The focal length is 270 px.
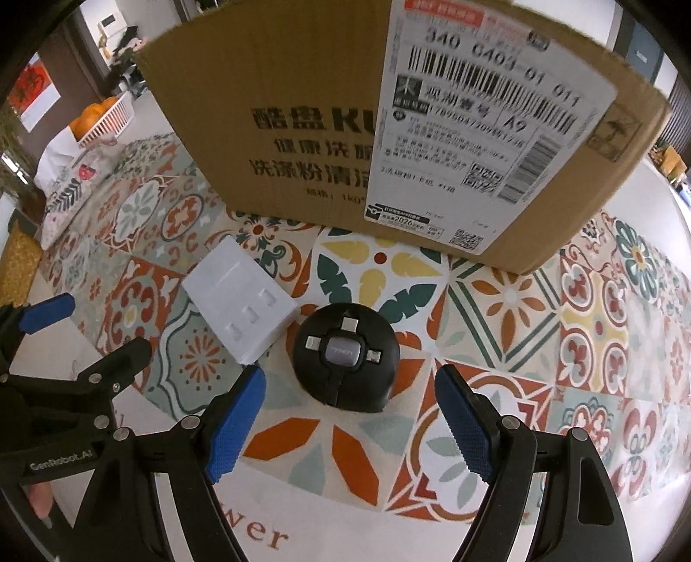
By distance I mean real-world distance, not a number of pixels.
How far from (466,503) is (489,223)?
0.16m

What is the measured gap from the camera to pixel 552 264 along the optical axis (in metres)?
0.16

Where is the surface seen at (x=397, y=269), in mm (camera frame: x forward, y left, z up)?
(167, -31, 18)

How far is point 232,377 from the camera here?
150mm

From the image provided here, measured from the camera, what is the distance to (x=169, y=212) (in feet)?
0.68

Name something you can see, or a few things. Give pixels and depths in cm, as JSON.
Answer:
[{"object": "black puck", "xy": [345, 356], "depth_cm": 12.3}]

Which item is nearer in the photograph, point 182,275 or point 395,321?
point 395,321

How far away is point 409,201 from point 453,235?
35 millimetres

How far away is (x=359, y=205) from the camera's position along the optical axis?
14.3cm

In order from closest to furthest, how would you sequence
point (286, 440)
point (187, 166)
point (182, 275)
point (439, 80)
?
point (439, 80) → point (286, 440) → point (182, 275) → point (187, 166)

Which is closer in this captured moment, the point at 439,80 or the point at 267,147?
the point at 439,80

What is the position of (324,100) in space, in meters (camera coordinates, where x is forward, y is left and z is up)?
(0.082, 0.009, 0.076)

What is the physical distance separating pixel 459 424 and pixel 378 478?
0.229 feet

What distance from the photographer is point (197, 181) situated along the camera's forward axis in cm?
21.9

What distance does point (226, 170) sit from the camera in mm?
141

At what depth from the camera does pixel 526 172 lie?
8.2cm

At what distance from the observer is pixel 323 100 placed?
0.08 m

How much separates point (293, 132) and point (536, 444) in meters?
0.15
